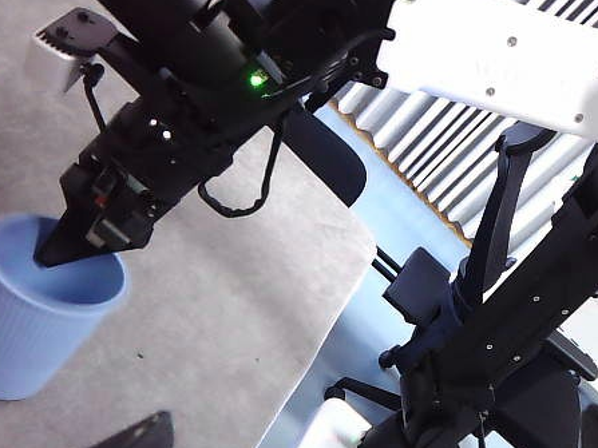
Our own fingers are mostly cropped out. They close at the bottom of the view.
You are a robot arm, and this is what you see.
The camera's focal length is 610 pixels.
- Measured only along the gripper's pointing direction, how far away from the fingertips is the cup at x=20, y=332?
a: 21.6cm b: 7.1cm c: 14.9cm d: 10.3cm
- a
- Is the tool tip left of the cup at x=20, y=332?
a: Yes b: No
- b
